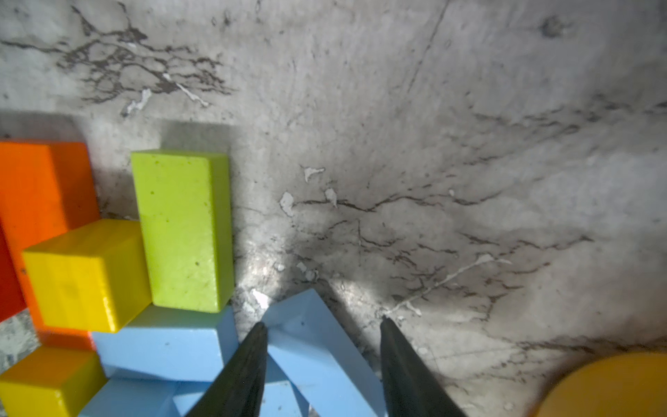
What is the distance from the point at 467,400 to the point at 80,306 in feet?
0.56

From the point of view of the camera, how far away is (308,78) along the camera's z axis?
8.5 cm

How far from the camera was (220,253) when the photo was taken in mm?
92

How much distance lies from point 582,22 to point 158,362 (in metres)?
0.20

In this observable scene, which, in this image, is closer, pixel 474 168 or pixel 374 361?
pixel 474 168

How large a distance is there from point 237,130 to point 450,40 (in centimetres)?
8.2

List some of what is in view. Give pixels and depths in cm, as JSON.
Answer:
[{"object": "slanted blue bar", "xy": [317, 350], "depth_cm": 9.1}]

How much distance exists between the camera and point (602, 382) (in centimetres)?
9.3

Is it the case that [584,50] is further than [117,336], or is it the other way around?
[117,336]

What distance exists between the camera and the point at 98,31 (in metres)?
0.09

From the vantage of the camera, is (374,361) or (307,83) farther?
(374,361)

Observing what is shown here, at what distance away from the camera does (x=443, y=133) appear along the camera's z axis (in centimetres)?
8.6

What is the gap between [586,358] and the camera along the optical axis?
0.342ft

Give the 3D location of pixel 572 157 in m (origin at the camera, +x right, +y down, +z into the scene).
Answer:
(0.090, -0.015, 0.084)

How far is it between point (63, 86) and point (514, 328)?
0.21m

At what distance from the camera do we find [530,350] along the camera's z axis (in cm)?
10.6

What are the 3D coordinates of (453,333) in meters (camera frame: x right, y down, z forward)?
(0.059, 0.056, 0.107)

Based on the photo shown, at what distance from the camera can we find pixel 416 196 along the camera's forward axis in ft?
0.30
